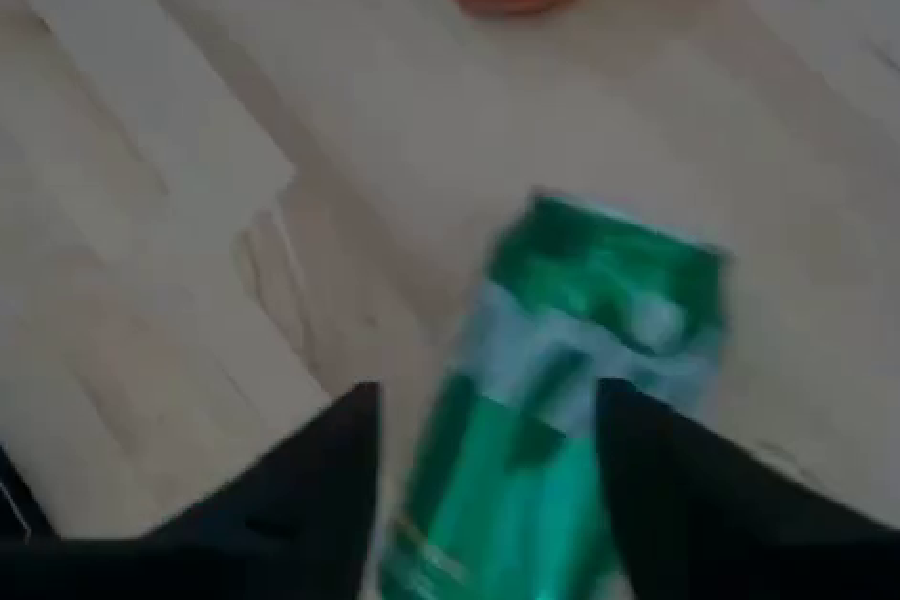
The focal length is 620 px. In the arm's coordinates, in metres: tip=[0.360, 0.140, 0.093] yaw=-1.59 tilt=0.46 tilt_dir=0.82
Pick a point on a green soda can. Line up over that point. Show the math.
Green soda can: pixel (597, 310)
Spot straight below the gripper: (524, 367)
Offset right in the image ≈ 0.016 m
Offset up in the image ≈ 0.014 m
Image right, in the arm's axes = (cos(yaw), sin(yaw)) = (cos(-1.59), sin(-1.59)) = (-0.019, -1.000)
Image up, in the arm's axes = (-sin(yaw), cos(yaw)) = (1.000, -0.019)
Move = offset right × image right + offset up × image up = 0.016 × (-0.019, -1.000) + 0.014 × (1.000, -0.019) = (0.014, -0.016) m
Target = tip + move = (0.360, 0.140) + (0.014, -0.016) = (0.374, 0.124) m
Distance to move = √(0.014² + (-0.016)²) = 0.021 m
Lined up to begin with (within 0.02 m)? 0.021 ≥ 0.02, so no
